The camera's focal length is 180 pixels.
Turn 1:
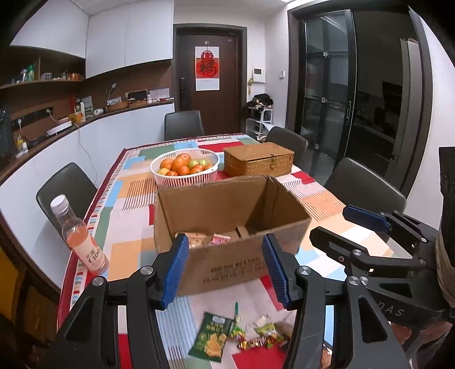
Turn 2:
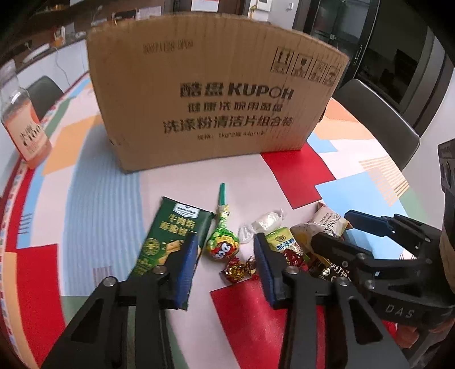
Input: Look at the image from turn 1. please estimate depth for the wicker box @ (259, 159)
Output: around 59.2 centimetres
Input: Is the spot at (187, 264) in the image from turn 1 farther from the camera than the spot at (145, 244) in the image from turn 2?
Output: yes
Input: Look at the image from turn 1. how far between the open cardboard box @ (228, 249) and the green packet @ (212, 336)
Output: around 15.8 centimetres
